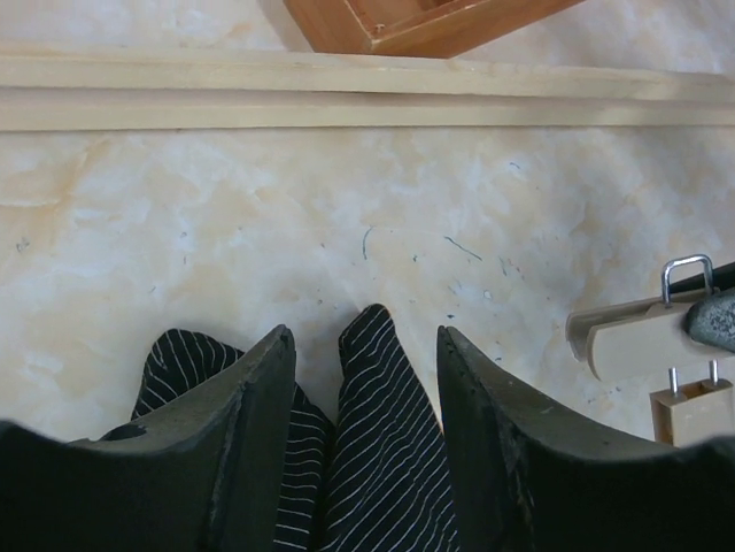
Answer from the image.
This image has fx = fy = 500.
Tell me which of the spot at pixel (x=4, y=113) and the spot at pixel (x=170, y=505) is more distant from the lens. spot at pixel (x=4, y=113)
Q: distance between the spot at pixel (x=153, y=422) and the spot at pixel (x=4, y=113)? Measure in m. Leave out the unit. 0.202
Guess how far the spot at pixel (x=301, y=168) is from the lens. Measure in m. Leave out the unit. 0.256
